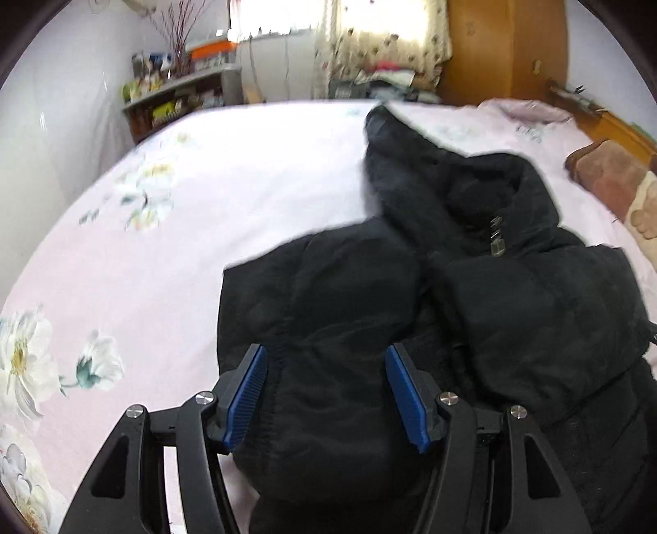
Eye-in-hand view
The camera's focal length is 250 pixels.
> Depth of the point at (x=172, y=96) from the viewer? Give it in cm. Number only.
102.7
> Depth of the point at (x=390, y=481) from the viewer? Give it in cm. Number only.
8.4
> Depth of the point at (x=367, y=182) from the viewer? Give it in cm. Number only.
32.5
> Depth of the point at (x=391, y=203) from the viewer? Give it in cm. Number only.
22.1
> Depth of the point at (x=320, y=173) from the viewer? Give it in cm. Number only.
33.9
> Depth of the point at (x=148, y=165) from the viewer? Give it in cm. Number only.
37.6
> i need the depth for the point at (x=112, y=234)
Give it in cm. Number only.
24.2
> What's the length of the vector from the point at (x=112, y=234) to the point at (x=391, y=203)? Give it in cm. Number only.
34.3
